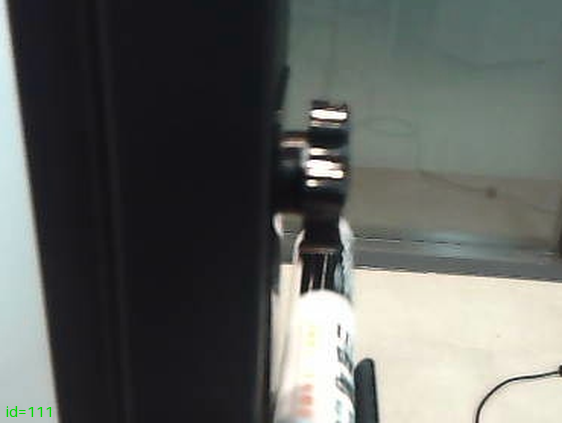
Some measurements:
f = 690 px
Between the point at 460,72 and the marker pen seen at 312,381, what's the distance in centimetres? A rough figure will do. 156 cm.
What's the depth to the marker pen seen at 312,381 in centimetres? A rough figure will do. 12 cm.
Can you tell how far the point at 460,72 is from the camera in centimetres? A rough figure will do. 158 cm.
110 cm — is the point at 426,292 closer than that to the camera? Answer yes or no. No.
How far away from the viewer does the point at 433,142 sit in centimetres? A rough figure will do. 167 cm.
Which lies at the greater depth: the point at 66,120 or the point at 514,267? The point at 514,267.
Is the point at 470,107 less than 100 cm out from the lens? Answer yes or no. No.
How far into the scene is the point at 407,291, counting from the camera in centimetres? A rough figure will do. 170 cm.
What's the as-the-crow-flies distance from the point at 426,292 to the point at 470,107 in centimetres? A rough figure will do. 46 cm.
